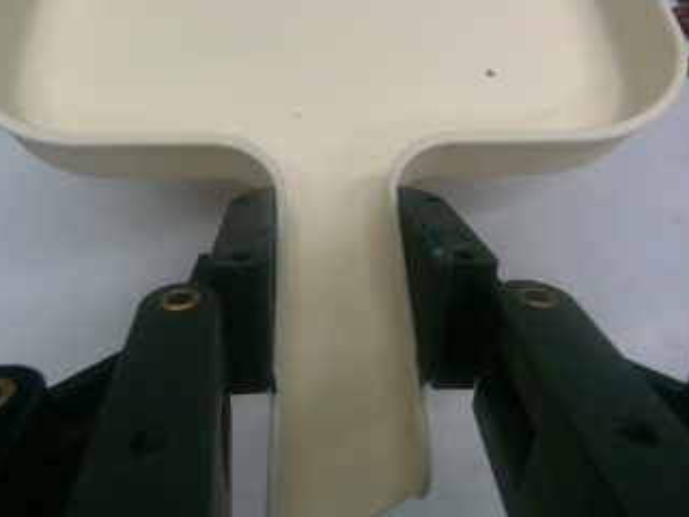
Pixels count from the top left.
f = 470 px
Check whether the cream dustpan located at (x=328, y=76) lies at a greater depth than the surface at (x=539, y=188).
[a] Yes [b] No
b
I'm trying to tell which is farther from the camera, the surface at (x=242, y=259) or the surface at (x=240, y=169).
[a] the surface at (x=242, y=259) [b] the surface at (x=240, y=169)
b
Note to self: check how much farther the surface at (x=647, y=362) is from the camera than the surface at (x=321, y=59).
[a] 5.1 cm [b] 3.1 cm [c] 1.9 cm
b
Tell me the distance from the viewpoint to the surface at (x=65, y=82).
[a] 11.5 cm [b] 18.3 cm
a
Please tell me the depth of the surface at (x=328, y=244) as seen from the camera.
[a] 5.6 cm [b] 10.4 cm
b
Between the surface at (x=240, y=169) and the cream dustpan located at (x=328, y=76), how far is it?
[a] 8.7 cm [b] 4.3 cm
b
